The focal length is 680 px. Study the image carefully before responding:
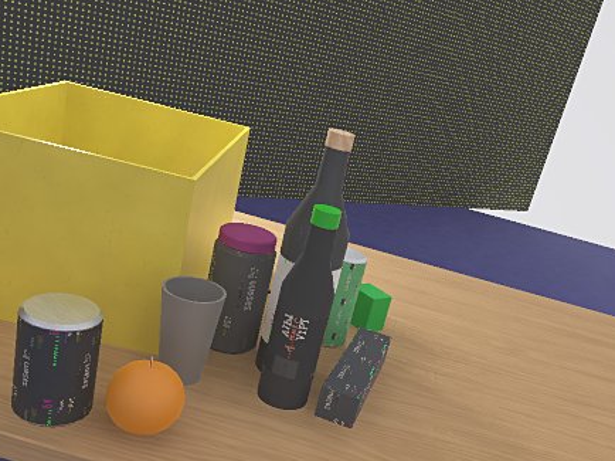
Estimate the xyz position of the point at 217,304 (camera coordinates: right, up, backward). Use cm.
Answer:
(-9.7, -8.0, -73.7)

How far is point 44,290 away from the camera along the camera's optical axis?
801 millimetres

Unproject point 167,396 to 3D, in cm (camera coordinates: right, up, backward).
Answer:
(-13.2, -15.7, -64.1)

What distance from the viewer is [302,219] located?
776 mm

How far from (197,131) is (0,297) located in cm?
44.4

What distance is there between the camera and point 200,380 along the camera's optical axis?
782mm

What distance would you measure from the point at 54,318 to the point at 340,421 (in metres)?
0.326

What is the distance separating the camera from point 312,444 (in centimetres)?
70.8

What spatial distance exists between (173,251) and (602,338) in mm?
844

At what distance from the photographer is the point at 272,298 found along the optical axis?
2.663 ft

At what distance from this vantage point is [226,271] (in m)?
0.821

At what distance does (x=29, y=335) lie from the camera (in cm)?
61.5

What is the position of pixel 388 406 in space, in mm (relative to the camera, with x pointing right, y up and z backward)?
(100, -215, -819)

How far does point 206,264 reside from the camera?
3.223 feet

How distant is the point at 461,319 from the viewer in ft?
3.774
